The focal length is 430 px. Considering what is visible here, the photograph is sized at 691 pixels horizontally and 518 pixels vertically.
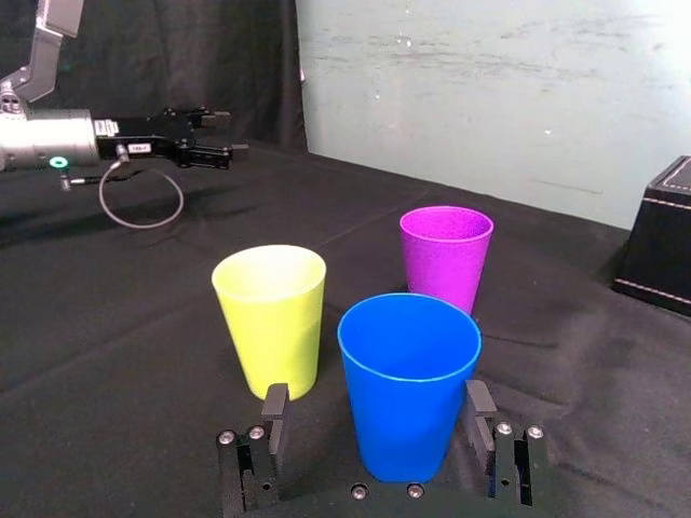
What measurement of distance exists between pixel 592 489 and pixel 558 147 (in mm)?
659

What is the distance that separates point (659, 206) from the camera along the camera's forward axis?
0.319 meters

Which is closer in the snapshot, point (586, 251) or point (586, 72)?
point (586, 251)

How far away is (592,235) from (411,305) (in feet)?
1.120

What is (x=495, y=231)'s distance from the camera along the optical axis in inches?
18.74

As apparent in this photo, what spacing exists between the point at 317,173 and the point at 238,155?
0.225 metres

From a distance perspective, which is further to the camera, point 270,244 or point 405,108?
point 405,108

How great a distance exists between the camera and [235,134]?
0.972 meters

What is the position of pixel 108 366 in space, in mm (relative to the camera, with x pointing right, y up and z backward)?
(-166, -69, -291)

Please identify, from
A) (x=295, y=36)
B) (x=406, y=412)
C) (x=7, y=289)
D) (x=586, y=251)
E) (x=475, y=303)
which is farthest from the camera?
(x=295, y=36)

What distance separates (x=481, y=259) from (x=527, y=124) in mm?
581

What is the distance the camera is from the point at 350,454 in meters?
0.228

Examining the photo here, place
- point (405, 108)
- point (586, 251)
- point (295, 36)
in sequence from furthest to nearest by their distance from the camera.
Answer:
point (295, 36)
point (405, 108)
point (586, 251)

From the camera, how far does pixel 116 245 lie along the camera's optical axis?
45.9cm

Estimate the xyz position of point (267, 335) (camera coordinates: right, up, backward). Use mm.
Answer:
(-44, -37, -225)

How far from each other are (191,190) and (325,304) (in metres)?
0.365

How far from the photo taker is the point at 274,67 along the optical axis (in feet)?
3.221

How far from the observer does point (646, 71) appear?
61.5cm

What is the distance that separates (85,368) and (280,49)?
0.894 metres

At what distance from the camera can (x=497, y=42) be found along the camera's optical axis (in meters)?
0.746

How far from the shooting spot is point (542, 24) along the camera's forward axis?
68.6 cm

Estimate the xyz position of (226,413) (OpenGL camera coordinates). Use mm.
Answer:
(-74, -89, -253)
